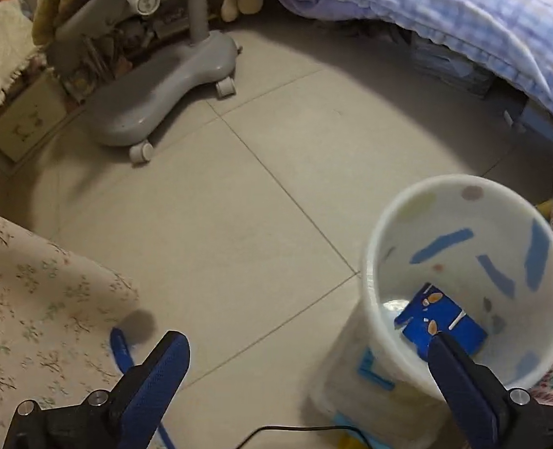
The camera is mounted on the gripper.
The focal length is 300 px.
If I'm looking through this camera, how far away is the point at [327, 217]?
Answer:
54.8 centimeters.
I'd like the distance from the camera to the point at [283, 274].
Answer:
50.5 centimeters.
How far away from the viewer does the point at [272, 317] sit?
Answer:
47.0 centimeters.
The point at [270, 177] — depth?
Answer:
62.2 centimeters.
how far apart the point at [423, 114] and the point at [327, 217]
Answer:
39.7 centimeters.
closer one? the point at [423, 114] / the point at [490, 392]
Answer:
The point at [490, 392].
How far apart are the point at [283, 274] and the point at [270, 177] in real space, point to point?
Answer:
22.0 centimeters.
What distance is there between the point at [490, 392] and the point at [272, 317]?
Answer:
43.0 centimeters.
